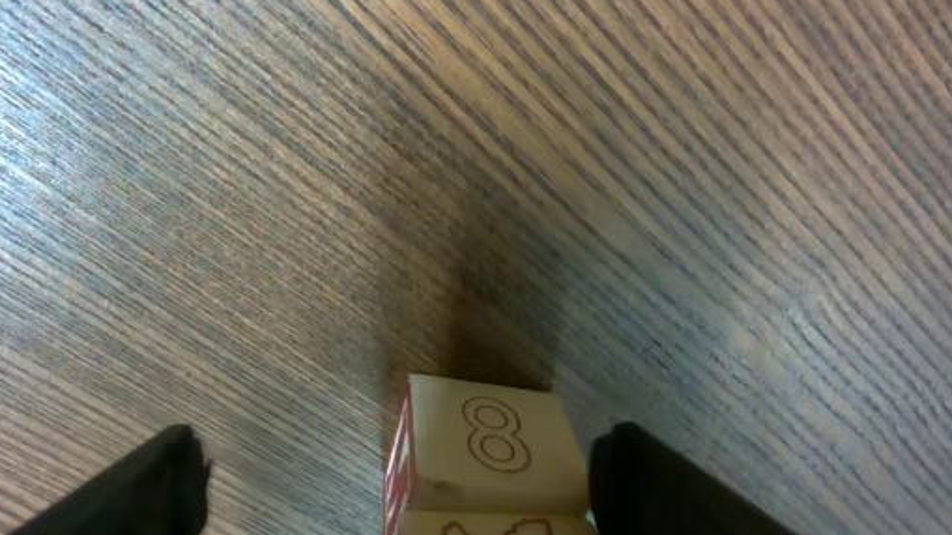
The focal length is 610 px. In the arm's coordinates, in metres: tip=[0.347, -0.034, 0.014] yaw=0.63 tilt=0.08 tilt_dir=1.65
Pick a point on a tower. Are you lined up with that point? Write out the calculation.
Tower: at (490, 466)
Where the gripper would land: (398, 415)
Offset right in the image ~ 0.015 m
Offset up in the image ~ -0.005 m
Image right, in the arm's axes = (cos(yaw), sin(yaw)) = (cos(0.63), sin(0.63)) = (0.808, 0.589)
Image up, in the arm's axes = (-sin(yaw), cos(yaw)) = (-0.589, 0.808)
Move = offset right * image right + offset up * image up = 0.015 * (0.808, 0.589) + (-0.005) * (-0.589, 0.808) = (0.015, 0.005) m
Goal = tip + move = (0.347, -0.034) + (0.015, 0.005) = (0.362, -0.029) m
Length of the move = sqrt(0.015**2 + 0.005**2) = 0.016 m
Lined up (within 0.02 m)? 0.016 < 0.02, so yes
